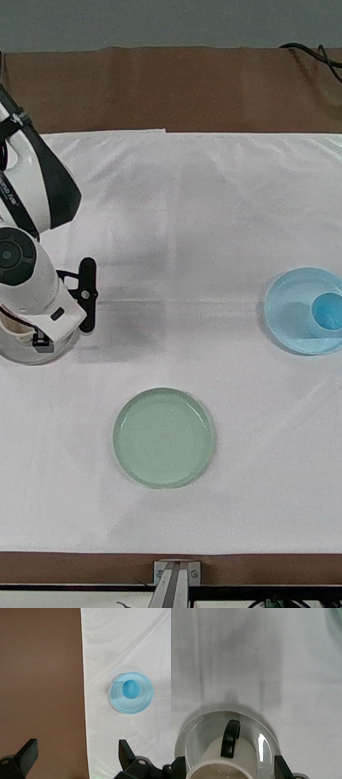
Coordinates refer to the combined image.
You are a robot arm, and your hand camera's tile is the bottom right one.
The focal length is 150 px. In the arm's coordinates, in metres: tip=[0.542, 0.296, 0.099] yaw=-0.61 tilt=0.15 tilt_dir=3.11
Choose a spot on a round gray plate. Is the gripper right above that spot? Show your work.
Round gray plate: pixel (264, 740)
Where the gripper would land: (232, 751)
Offset right in the image ≈ 0.041 m
Offset up in the image ≈ -0.020 m (as if seen from straight overhead; perspective puts the point's pixel above the landing spot)
Image right, in the arm's axes = (cos(yaw), sin(yaw)) = (cos(-0.61), sin(-0.61)) = (0.820, -0.573)
Image up, in the arm's axes = (-sin(yaw), cos(yaw)) = (0.573, 0.820)
Move = offset right × image right + offset up × image up = 0.041 × (0.820, -0.573) + (-0.020) × (0.573, 0.820) = (0.022, -0.040) m
Goal = tip + move = (0.542, 0.296) + (0.022, -0.040) = (0.564, 0.256) m
Distance to move = √(0.022² + (-0.040)²) = 0.046 m
Lined up (within 0.02 m)? 0.046 ≥ 0.02, so no
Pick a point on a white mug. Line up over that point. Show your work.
White mug: pixel (225, 773)
Where the gripper would land: (232, 751)
Offset right in the image ≈ -0.026 m
Offset up in the image ≈ -0.079 m
Image right, in the arm's axes = (cos(yaw), sin(yaw)) = (cos(-0.61), sin(-0.61)) = (0.820, -0.573)
Image up, in the arm's axes = (-sin(yaw), cos(yaw)) = (0.573, 0.820)
Move = offset right × image right + offset up × image up = -0.026 × (0.820, -0.573) + (-0.079) × (0.573, 0.820) = (-0.067, -0.050) m
Goal = tip + move = (0.542, 0.296) + (-0.067, -0.050) = (0.475, 0.246) m
Distance to move = √((-0.067)² + (-0.050)²) = 0.084 m
Lined up before the move (within 0.02 m)? 0.084 ≥ 0.02, so no
